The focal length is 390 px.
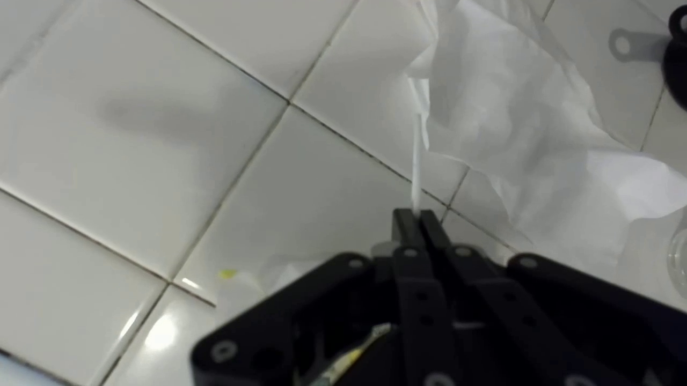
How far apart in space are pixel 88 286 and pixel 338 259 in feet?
0.428

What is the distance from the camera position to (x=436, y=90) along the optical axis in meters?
0.227

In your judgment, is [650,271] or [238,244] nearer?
[238,244]

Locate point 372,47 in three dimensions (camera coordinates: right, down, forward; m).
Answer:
(0.016, -0.086, 0.233)

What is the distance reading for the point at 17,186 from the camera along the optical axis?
0.580 feet

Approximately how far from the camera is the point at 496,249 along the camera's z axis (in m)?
0.239

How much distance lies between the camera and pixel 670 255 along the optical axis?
0.278 m

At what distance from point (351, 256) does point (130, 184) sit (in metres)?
0.127

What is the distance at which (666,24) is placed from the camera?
1.001 feet

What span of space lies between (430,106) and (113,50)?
0.165 metres

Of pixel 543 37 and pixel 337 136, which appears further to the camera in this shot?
pixel 543 37

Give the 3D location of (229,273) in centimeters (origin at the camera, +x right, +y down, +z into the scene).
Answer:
(-5.7, 4.0, 19.7)

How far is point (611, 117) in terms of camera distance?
0.913ft

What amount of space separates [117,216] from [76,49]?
8.4 centimetres

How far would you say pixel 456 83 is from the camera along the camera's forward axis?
0.789ft

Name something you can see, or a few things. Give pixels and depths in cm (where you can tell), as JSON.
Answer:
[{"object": "white knife", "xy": [416, 165]}, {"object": "tabletop", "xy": [133, 172], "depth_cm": 19.0}]

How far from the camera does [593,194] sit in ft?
0.838

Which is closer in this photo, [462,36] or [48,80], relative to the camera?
[48,80]
